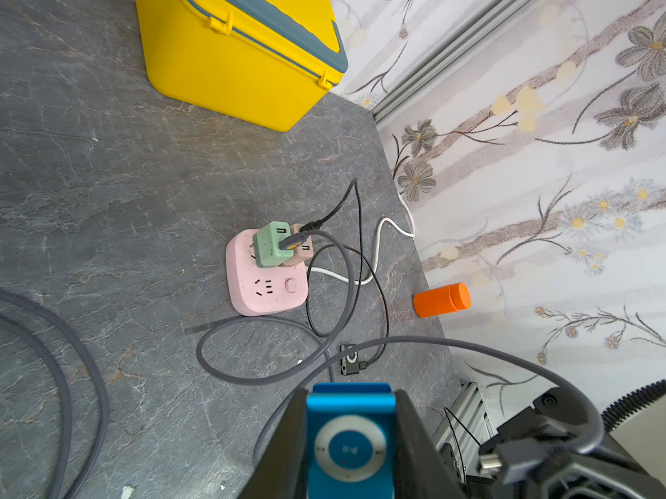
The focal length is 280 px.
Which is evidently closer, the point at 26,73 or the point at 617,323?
the point at 26,73

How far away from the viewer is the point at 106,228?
27.8 centimetres

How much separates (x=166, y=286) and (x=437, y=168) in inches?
26.61

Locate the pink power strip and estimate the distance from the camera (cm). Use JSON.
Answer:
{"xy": [266, 281], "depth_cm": 34.7}

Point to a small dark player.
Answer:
[349, 361]

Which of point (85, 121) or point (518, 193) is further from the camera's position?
point (518, 193)

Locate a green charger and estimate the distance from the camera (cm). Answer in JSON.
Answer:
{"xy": [274, 244], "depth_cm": 31.5}

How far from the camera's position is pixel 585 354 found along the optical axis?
572 mm

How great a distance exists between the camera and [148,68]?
0.343 meters

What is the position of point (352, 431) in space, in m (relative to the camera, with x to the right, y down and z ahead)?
(0.006, 0.048, 0.080)

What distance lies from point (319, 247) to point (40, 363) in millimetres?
328

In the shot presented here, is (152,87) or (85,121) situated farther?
(152,87)

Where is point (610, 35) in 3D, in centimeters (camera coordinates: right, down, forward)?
(52.0, -37.6, 48.7)

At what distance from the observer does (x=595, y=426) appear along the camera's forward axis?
0.119 m

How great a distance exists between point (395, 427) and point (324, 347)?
31.4 cm

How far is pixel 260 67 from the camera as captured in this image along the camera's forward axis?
13.54 inches

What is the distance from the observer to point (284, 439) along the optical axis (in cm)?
7.2

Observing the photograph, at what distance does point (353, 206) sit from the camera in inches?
22.60

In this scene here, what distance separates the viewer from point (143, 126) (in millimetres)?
330

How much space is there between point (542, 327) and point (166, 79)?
81.5 cm
